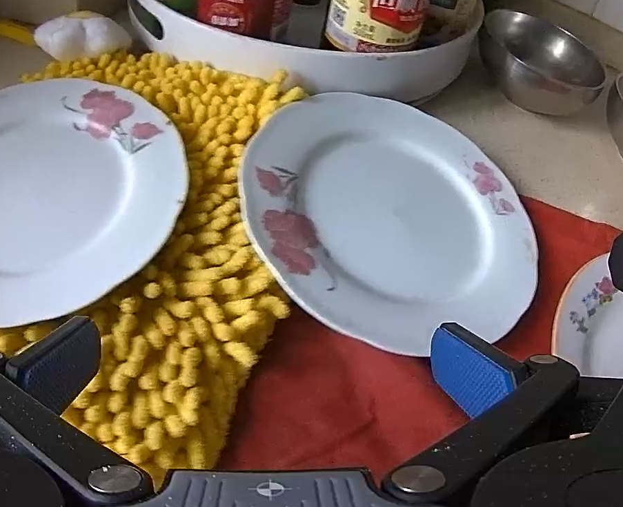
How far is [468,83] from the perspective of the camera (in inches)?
15.63

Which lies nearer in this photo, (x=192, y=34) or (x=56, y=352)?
(x=56, y=352)

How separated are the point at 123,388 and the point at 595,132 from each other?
41.1 cm

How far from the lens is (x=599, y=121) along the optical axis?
0.405 metres

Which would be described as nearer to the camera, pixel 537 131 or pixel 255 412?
pixel 255 412

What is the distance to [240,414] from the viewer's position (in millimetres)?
213

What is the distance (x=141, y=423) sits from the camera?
0.186m

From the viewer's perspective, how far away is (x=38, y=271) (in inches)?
8.57

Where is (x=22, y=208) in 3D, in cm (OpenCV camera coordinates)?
(-15.1, -2.1, 23.9)

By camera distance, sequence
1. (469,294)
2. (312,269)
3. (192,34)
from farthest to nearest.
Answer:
1. (192,34)
2. (469,294)
3. (312,269)

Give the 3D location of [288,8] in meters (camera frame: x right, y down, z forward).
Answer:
(-0.013, -0.152, 0.296)

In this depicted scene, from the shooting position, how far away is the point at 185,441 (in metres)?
0.190

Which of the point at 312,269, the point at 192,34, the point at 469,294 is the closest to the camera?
the point at 312,269

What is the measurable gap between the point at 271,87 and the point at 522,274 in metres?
0.177

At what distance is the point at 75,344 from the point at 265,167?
0.531 ft

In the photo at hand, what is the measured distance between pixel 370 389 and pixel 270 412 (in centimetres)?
4.6

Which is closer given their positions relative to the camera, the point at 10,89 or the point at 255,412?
the point at 255,412

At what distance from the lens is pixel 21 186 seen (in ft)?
0.810

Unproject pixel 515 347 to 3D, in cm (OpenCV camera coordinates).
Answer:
(10.6, 5.0, 25.1)

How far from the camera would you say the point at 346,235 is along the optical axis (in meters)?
0.261

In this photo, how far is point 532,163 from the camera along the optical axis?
350mm

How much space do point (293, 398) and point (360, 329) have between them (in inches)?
1.67

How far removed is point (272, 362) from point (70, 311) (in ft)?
0.301
